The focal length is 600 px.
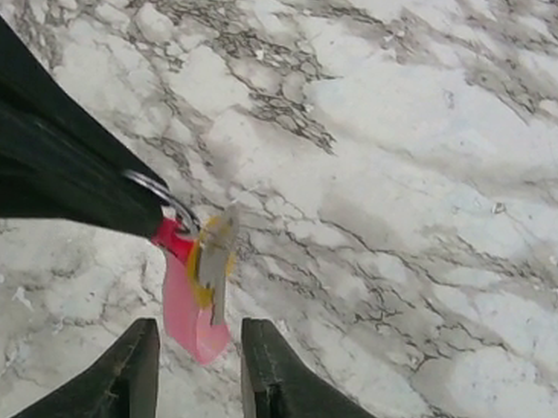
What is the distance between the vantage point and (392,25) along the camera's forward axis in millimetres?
423

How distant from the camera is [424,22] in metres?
0.423

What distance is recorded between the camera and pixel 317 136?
0.387 metres

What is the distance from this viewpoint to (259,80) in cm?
40.9

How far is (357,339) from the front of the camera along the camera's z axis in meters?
0.330

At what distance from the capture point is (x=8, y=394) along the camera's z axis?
0.323 metres

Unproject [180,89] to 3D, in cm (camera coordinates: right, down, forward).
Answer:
(-6.7, -8.1, 40.9)

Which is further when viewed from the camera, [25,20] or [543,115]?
[25,20]

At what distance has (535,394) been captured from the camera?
0.314m

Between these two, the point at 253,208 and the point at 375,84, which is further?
the point at 375,84

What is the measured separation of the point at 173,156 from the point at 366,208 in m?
0.127

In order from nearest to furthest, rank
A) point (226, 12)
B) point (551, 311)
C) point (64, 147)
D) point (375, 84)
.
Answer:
point (64, 147) → point (551, 311) → point (375, 84) → point (226, 12)

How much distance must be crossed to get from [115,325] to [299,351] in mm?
107

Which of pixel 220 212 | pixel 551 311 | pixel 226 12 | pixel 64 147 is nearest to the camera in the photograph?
pixel 64 147

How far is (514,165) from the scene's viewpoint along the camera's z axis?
0.372 m

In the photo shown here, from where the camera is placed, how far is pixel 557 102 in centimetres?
39.0

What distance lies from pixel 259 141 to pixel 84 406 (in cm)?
31.2

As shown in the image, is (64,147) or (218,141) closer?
(64,147)

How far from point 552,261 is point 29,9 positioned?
1.306 ft

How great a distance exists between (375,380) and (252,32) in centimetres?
24.9

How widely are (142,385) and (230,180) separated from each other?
0.877ft

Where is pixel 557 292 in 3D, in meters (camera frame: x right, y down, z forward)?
(0.151, 0.046, 0.337)

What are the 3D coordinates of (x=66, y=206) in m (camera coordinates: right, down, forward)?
(-0.061, -0.001, 0.167)
